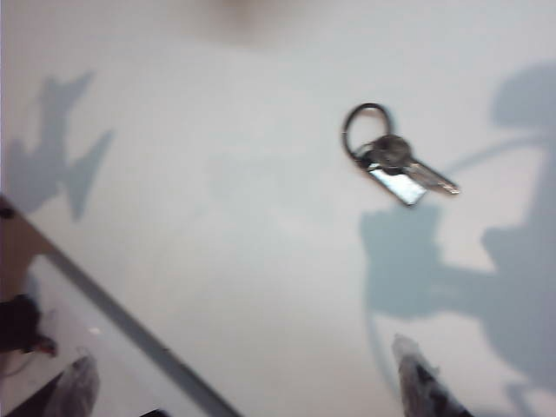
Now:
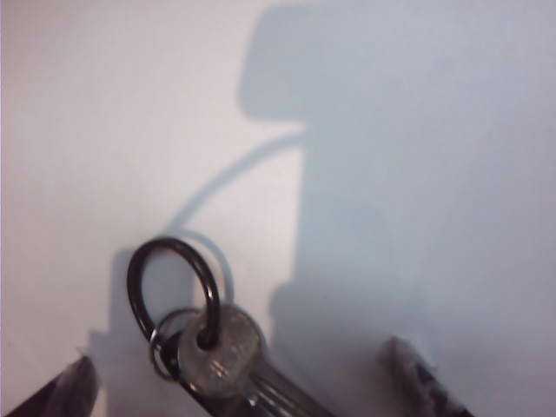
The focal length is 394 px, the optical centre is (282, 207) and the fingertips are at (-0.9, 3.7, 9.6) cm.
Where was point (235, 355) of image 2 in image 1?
[396, 153]
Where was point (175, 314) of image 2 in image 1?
[366, 145]
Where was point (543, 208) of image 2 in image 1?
out of view
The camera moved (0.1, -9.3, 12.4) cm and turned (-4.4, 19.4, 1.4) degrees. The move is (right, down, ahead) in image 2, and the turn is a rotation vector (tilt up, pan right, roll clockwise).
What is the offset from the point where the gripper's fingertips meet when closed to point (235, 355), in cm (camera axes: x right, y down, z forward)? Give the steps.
In image 1: (396, 153)
Lens distortion: small
Without the rotation = (396, 153) rotated by (4.4, -19.4, -1.4) degrees = (258, 123)
Parallax in y = 123 − 355 = -232 px
Pixels from centre = 123 − 207 = -84 px
Depth = (focal length × move down − pixels from centre × move ahead) ÷ parallax = (394 × (-9.3) − (-84) × 12.4) ÷ (-232) = (-3664.2 − (-1041.6)) ÷ (-232) = -2622.6 ÷ (-232) = 11.3 cm
Right of the camera = (x − centre x) × depth ÷ focal length = (235 − 282) × 11.3 ÷ 394 = -1.3 cm
Down from the camera = (y − centre y) × depth ÷ focal length = (355 − 207) × 11.3 ÷ 394 = 4.2 cm
From the fingertips = (right, down, depth) − fingertips = (-1.3, 4.2, 11.3) − (-0.9, 3.7, 9.6) = (-0.4, 0.5, 1.7) cm
Between the fingers? maybe
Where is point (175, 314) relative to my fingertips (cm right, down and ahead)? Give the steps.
In image 1: (366, 145)
Lens distortion: small
Without the rotation = (366, 145) rotated by (4.4, -19.4, -1.4) degrees = (229, 114)
Parallax in y = 114 − 314 = -200 px
Pixels from centre = 114 − 207 = -93 px
Depth = (focal length × move down − pixels from centre × move ahead) ÷ parallax = (394 × (-9.3) − (-93) × 12.4) ÷ (-200) = (-3664.2 − (-1153.2)) ÷ (-200) = -2511 ÷ (-200) = 12.6 cm
Right of the camera = (x − centre x) × depth ÷ focal length = (175 − 282) × 12.6 ÷ 394 = -3.4 cm
Down from the camera = (y − centre y) × depth ÷ focal length = (314 − 207) × 12.6 ÷ 394 = 3.4 cm
From the fingertips = (right, down, depth) − fingertips = (-3.4, 3.4, 12.6) − (-0.9, 3.7, 9.6) = (-2.5, -0.3, 3.0) cm
Between the fingers? no
